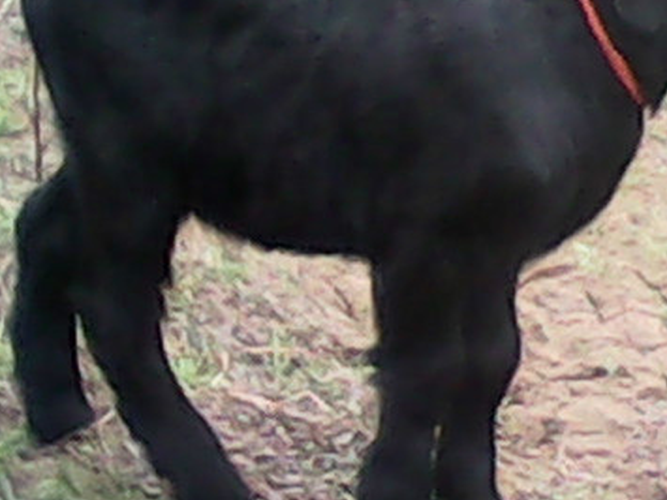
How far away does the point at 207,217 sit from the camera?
2930 millimetres

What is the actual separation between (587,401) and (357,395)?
439 mm

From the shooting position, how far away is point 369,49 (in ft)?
8.88

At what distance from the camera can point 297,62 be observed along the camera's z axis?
2735 mm

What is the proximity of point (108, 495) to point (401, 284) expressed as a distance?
29.0 inches

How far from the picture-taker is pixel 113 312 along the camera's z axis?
2.95 m

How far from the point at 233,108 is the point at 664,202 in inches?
69.9

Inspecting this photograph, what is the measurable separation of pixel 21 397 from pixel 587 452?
101 cm

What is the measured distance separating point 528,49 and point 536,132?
13cm

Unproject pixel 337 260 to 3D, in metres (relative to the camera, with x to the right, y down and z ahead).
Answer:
(0.01, 0.02, 4.09)

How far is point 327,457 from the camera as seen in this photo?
132 inches

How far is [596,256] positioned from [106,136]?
156 centimetres

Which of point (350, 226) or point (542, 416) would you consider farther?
point (542, 416)

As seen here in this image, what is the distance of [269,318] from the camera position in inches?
150

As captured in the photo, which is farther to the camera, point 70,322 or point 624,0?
point 70,322

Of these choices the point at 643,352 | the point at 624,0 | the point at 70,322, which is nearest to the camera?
the point at 624,0

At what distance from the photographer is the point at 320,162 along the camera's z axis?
2.76 metres

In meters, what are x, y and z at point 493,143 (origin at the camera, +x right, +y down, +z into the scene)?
(0.22, -0.15, 2.64)

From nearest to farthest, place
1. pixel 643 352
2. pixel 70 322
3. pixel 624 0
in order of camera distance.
pixel 624 0, pixel 70 322, pixel 643 352

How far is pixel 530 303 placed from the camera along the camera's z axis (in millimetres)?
3951

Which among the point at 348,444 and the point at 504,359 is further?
the point at 348,444

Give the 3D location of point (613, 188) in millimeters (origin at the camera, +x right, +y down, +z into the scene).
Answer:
(422, -92, 2825)

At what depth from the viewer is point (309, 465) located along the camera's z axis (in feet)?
10.9
